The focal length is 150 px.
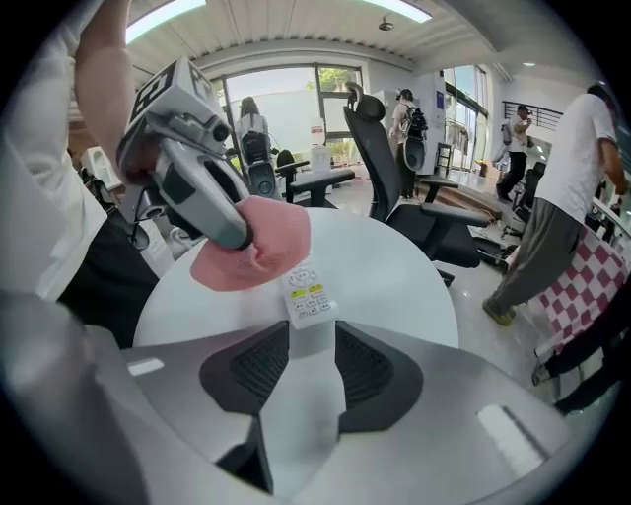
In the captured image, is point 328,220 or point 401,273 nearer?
point 401,273

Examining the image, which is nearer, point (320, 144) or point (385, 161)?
point (385, 161)

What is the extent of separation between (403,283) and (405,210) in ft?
2.688

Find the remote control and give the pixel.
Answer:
(309,295)

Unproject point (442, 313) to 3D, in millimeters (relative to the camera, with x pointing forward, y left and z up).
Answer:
(137, -155, -78)

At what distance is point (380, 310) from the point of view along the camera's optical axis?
162 mm

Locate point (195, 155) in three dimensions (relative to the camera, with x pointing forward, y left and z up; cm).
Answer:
(8.9, 9.6, 7.6)

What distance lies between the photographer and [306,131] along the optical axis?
2.546 meters

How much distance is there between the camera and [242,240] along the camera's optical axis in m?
0.102

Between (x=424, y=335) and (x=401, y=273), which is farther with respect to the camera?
(x=401, y=273)

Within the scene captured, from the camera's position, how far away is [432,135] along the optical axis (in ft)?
7.553

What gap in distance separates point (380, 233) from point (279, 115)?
10.914ft

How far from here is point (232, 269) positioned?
114 millimetres

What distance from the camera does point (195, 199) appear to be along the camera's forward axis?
82 mm

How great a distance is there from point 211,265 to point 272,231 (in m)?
0.061

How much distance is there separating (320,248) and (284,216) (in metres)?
0.155

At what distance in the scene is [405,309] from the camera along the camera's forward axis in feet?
0.511

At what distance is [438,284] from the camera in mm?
169
